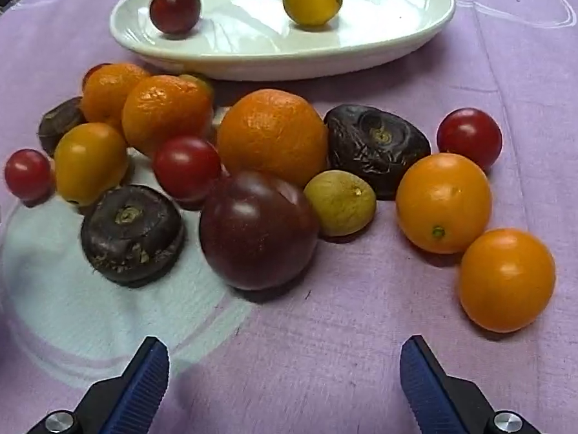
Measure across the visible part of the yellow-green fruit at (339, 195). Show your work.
Real size ≈ 2.6 cm
Edge pixels: (329, 170), (356, 232)
Size in pixels = sqrt((356 - 329)^2 + (232 - 170)^2) = 68 px
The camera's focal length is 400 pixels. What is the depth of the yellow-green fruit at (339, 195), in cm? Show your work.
Distance = focal length * real size / size in pixels = 400 * 2.6 / 68 = 15.3 cm
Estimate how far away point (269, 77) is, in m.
0.20
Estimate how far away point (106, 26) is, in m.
0.32
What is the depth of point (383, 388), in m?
0.12
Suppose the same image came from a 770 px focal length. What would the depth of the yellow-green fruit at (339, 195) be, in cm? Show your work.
Distance = focal length * real size / size in pixels = 770 * 2.6 / 68 = 29.4 cm
